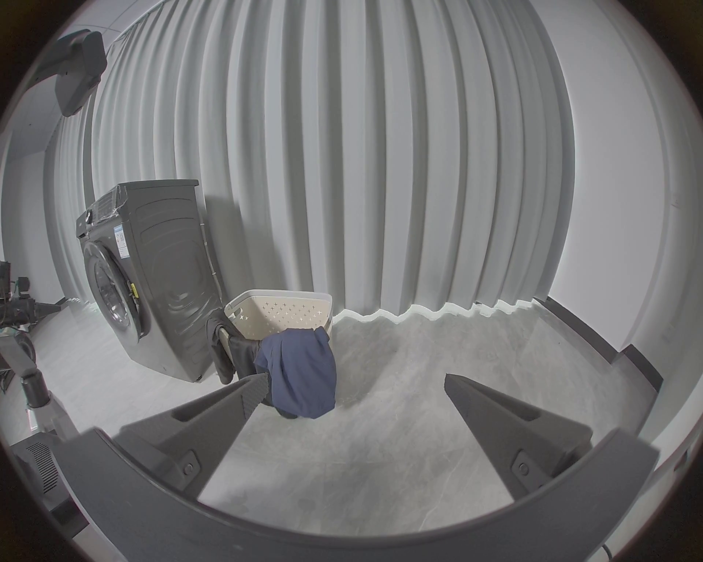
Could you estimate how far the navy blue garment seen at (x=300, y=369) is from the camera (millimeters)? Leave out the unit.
441
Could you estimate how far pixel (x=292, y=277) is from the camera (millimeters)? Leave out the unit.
985
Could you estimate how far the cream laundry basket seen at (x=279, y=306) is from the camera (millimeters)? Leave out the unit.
728
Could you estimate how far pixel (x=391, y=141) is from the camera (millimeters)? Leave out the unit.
754
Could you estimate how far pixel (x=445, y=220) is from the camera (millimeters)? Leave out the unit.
881
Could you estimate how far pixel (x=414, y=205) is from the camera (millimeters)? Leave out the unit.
833
